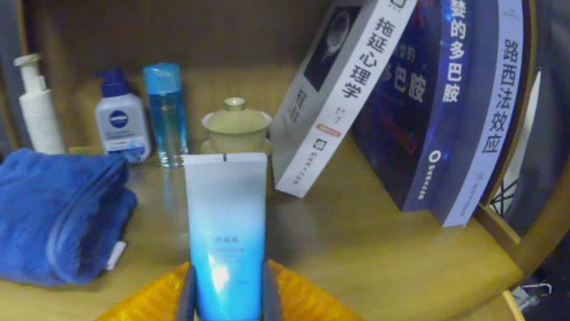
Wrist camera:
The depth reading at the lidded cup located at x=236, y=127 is 32.4 centimetres.
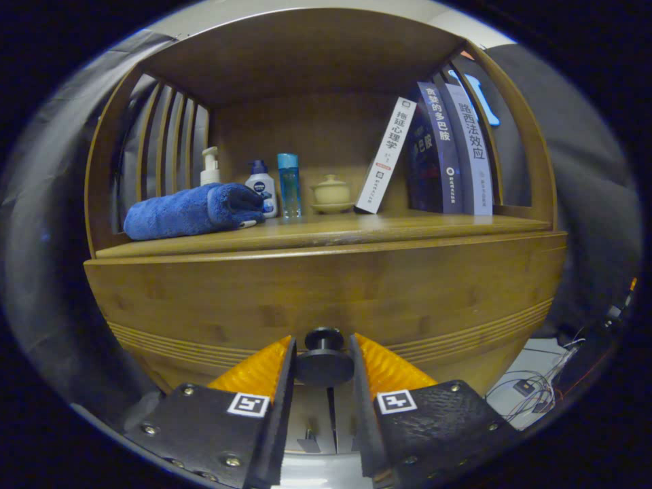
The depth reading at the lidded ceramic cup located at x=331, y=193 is 39.0 centimetres.
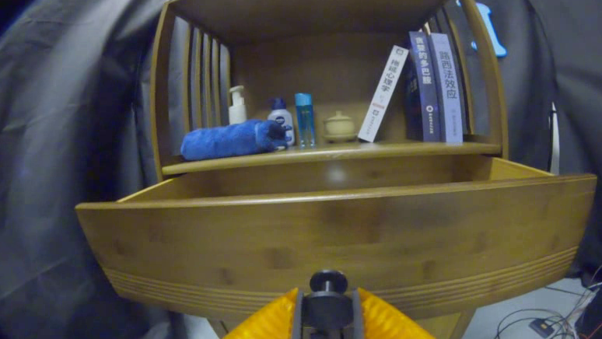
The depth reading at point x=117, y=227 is 18.6 centimetres.
